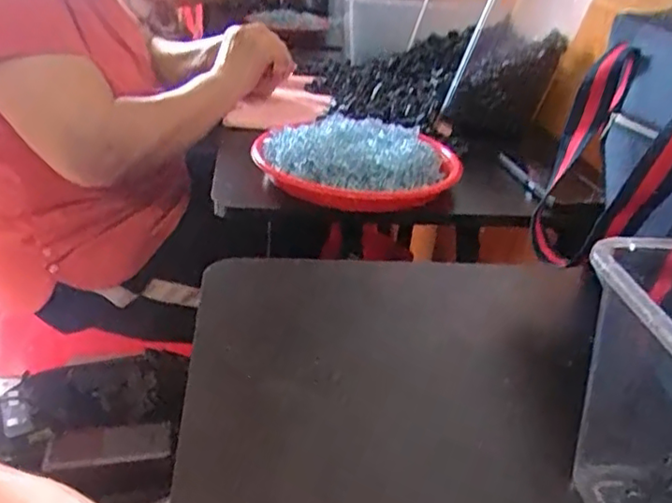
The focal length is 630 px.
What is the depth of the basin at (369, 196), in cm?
74.2
